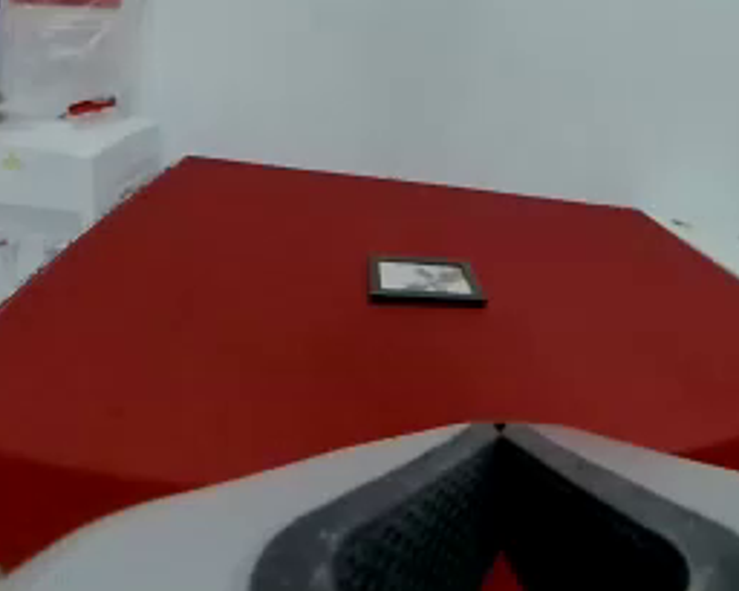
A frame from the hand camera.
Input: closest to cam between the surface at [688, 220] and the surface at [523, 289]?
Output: I'd say the surface at [523, 289].
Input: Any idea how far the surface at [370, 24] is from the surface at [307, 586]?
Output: It's about 98 cm.
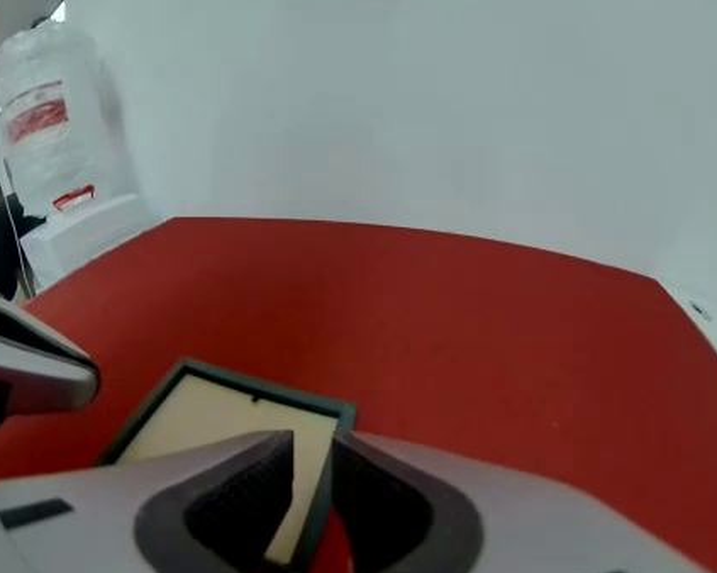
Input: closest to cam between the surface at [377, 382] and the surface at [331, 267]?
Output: I'd say the surface at [377, 382].
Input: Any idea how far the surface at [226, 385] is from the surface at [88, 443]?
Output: It's about 13 cm.
